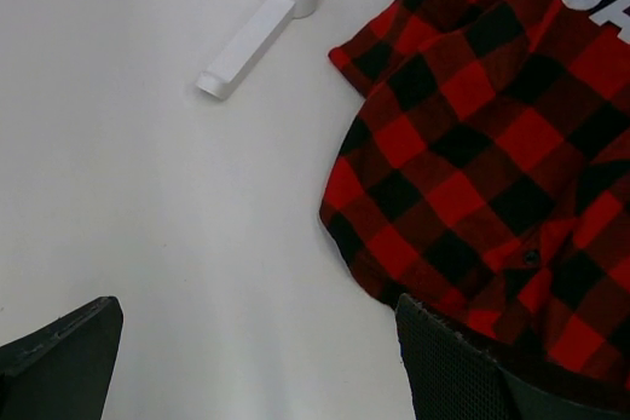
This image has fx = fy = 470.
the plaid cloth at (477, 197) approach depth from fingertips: 21 cm
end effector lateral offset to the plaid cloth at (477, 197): right by 19 cm
